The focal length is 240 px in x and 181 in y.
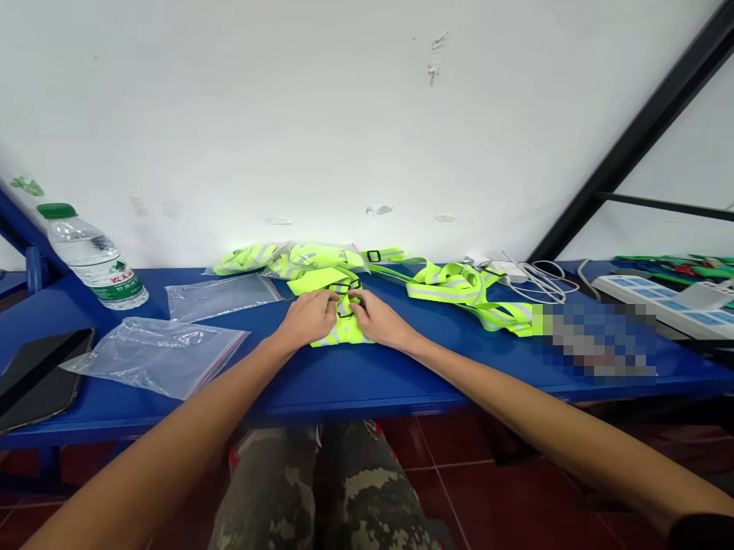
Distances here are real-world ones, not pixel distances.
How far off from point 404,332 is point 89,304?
743 millimetres

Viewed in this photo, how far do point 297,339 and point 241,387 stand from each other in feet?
0.295

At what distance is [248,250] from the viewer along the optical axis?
0.450 m

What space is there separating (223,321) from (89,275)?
8.26 inches

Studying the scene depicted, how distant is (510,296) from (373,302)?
0.368 metres

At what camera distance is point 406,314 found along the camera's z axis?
0.514 metres

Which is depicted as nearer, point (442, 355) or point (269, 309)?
point (442, 355)

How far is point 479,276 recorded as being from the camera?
0.493 meters

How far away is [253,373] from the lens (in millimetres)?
241

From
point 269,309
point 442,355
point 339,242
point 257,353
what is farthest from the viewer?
point 339,242

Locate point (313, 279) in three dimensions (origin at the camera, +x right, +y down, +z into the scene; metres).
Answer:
(-0.100, 0.011, 0.428)

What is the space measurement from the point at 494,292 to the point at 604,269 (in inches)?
16.11

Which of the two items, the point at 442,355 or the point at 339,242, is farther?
the point at 339,242

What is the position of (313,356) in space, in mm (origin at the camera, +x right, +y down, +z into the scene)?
(-79, 156, 336)

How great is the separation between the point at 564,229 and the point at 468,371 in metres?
0.582

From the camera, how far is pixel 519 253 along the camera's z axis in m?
0.704

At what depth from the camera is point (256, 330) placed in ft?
1.150

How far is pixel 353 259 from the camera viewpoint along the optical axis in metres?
0.486

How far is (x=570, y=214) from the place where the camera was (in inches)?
24.59

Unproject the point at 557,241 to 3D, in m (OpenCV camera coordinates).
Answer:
(0.462, -0.109, 0.672)

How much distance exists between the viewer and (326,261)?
0.472m

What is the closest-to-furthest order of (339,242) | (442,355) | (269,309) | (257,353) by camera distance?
(257,353)
(442,355)
(269,309)
(339,242)
